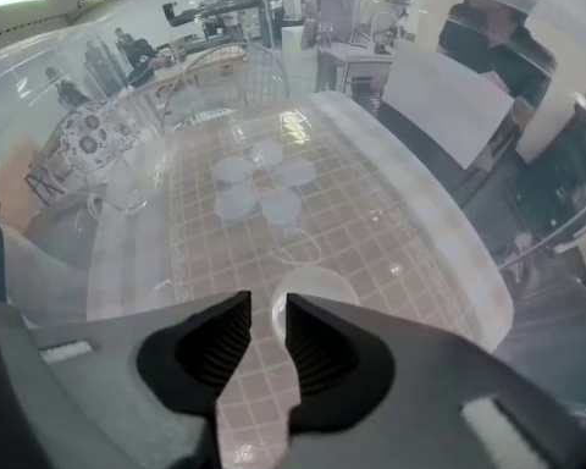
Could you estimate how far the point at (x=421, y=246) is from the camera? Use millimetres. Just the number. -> 257
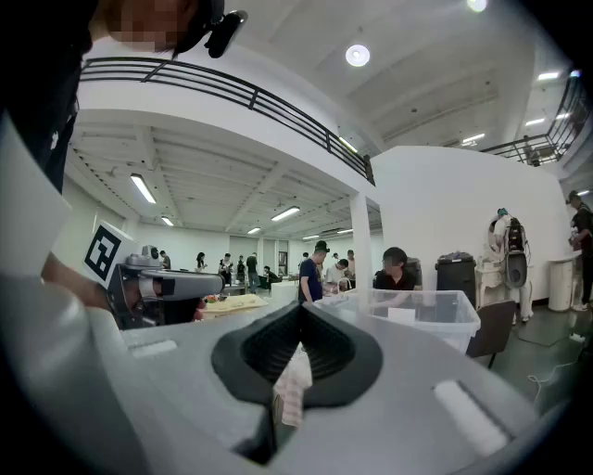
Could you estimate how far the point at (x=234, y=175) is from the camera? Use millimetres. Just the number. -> 2286
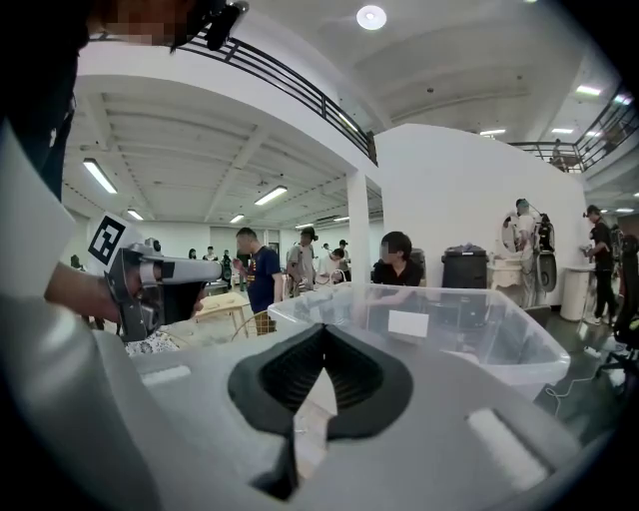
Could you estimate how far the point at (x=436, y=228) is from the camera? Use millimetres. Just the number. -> 2217
